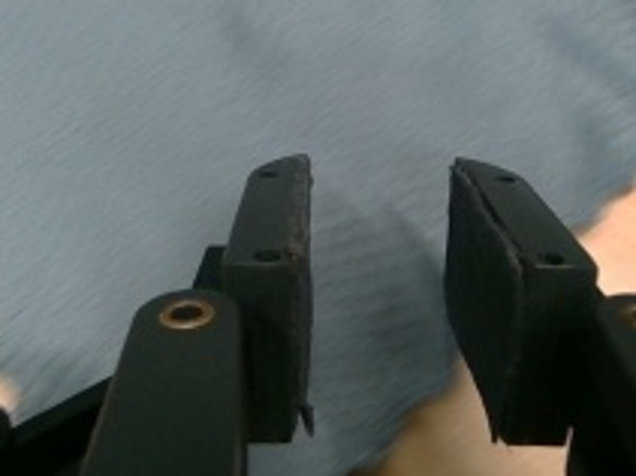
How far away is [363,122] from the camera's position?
0.123 metres

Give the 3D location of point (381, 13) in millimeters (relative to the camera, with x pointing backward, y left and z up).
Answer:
(-132, -13, 46)

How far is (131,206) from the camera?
0.382 ft

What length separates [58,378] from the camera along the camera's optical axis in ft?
0.349

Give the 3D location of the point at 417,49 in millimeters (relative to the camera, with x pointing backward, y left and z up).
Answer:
(-129, -20, 38)

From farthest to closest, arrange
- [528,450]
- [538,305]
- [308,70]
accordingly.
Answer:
[308,70] > [528,450] > [538,305]

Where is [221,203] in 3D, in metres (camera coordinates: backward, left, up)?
(-0.117, 0.017, 0.006)

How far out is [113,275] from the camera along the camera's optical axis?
11.2 cm

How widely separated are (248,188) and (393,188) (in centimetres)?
3.8

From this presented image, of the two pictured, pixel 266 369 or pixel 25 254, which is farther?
pixel 25 254

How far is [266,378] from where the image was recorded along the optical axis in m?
0.074

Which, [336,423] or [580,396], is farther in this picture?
[336,423]

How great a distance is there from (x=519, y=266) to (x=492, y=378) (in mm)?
14

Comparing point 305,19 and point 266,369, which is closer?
point 266,369

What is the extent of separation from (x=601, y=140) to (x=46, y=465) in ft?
0.352

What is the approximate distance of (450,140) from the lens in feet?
0.402

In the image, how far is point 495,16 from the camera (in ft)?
0.434

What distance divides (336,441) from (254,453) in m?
0.013

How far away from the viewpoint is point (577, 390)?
0.237 ft

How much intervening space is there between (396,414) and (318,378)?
0.045ft

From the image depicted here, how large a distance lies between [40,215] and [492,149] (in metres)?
0.083

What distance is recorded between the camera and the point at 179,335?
0.215 feet

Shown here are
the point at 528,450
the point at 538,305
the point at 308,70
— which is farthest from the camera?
the point at 308,70
